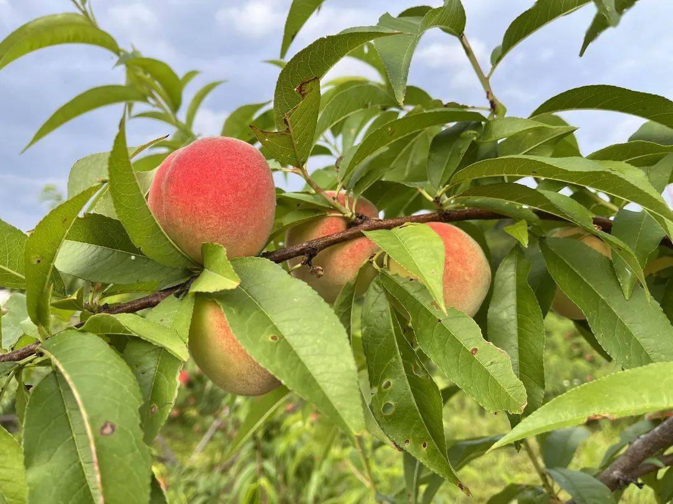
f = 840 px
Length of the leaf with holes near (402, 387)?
Around 10.9 cm, longest side.
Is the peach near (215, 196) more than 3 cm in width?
yes
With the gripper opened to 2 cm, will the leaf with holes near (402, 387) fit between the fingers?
no
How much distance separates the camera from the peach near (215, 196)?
Around 41.8 cm.
